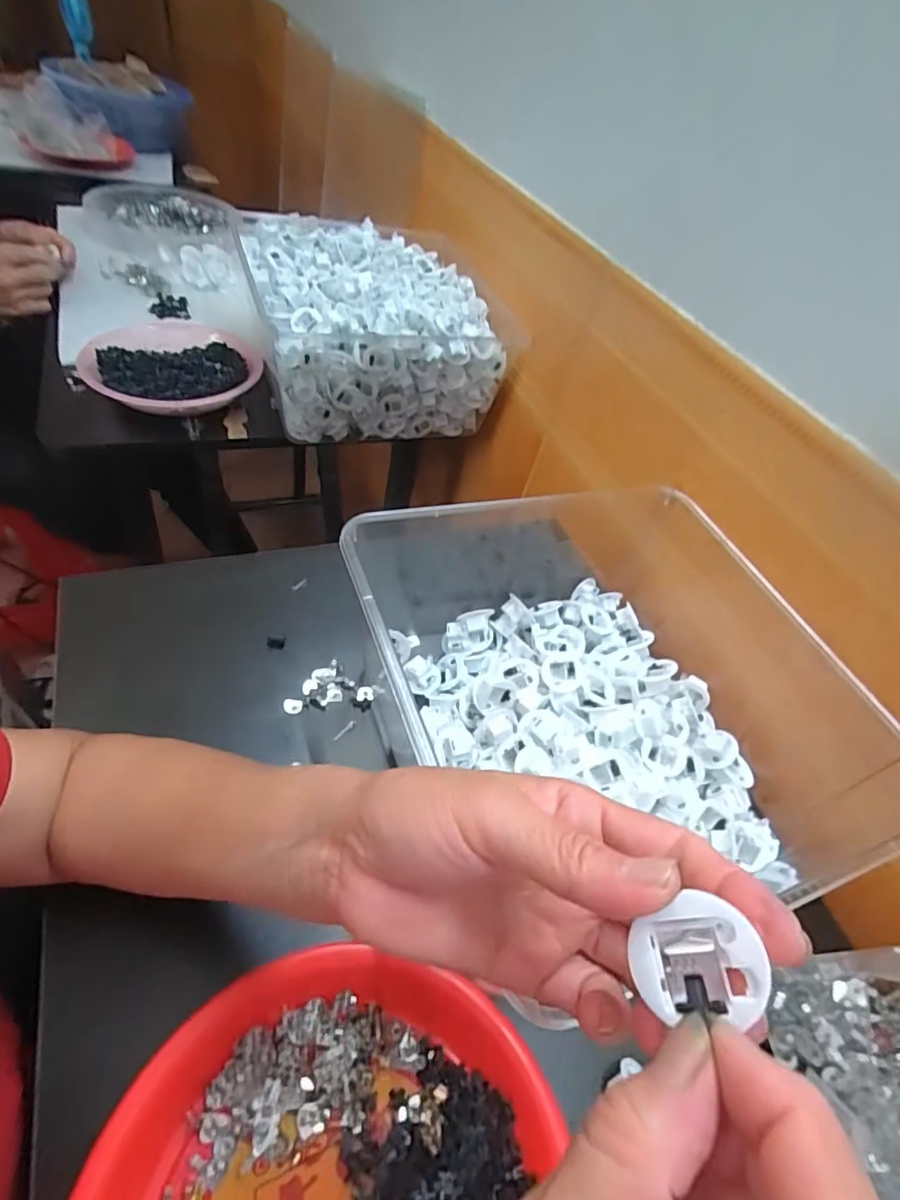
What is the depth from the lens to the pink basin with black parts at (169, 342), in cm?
66.0
